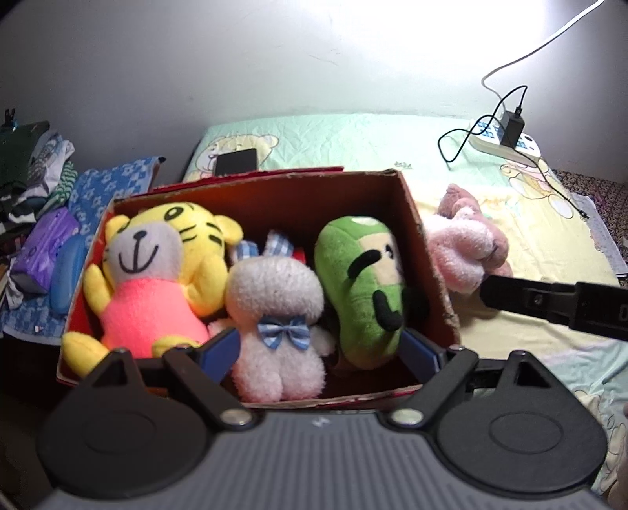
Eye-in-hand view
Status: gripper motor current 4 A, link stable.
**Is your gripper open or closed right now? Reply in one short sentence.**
My gripper is open, with its two fingers spread wide apart.

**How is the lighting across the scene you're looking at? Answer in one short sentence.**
The lighting is uneven, with a bright patch on the upper wall and darker areas toward the lower left.

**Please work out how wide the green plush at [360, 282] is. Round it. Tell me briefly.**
That'd be about 6 centimeters.

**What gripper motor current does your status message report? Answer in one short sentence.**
The reported gripper motor current is 4 A.

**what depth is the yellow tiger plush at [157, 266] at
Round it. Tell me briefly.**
Close to 19 centimeters.

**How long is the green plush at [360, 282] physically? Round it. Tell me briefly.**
12 centimeters.

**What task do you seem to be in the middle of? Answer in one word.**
Sorting

